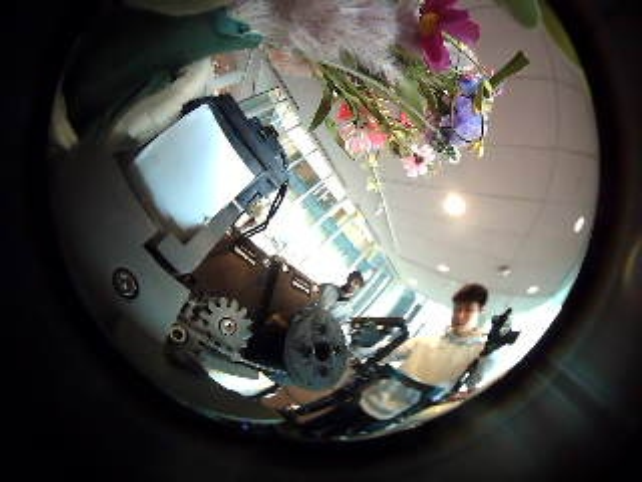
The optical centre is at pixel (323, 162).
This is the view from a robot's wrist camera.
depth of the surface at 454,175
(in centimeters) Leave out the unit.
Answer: 121.8
